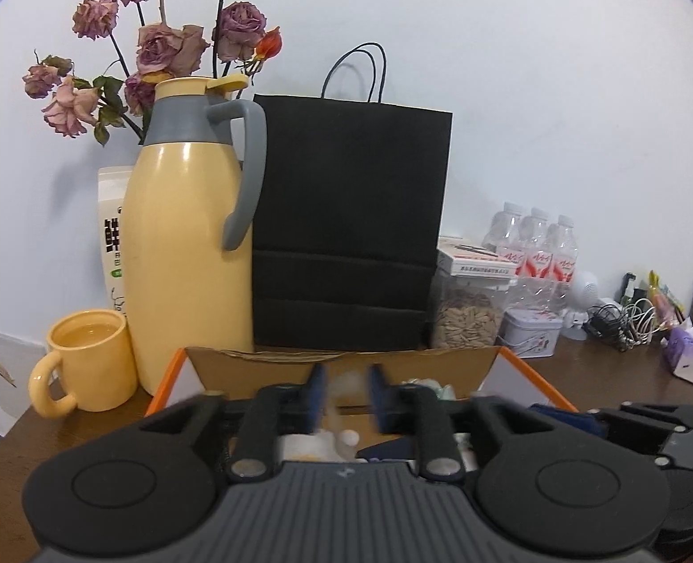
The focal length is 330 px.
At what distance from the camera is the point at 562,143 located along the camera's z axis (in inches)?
19.50

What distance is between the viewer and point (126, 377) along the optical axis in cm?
27.8

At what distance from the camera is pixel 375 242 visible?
1.361 feet

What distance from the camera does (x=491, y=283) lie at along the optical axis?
1.327 feet

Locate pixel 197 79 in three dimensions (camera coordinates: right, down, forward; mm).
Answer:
(-132, -180, 232)

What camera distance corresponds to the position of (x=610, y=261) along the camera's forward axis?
576 mm

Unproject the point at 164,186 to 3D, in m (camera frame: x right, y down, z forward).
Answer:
(-0.153, -0.081, 0.242)

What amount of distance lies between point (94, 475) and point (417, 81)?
573 mm

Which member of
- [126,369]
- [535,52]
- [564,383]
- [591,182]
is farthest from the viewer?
[591,182]

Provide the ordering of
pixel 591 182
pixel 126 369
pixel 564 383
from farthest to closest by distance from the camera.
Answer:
pixel 591 182
pixel 564 383
pixel 126 369

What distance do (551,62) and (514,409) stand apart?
680 mm

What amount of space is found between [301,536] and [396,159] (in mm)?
399

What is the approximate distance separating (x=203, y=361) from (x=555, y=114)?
684 mm

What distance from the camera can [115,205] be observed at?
0.313m

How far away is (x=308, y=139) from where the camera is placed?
381mm

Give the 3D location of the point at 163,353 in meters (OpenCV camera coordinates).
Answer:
(-0.174, 0.067, 0.276)

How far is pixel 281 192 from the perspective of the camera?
395 mm

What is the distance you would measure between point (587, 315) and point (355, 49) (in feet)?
2.174

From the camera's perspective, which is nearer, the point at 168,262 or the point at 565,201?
the point at 168,262

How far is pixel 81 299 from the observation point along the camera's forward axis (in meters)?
0.518

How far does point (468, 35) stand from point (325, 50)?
250 millimetres

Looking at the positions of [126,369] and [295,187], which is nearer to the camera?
[126,369]

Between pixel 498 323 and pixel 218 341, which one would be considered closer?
pixel 218 341
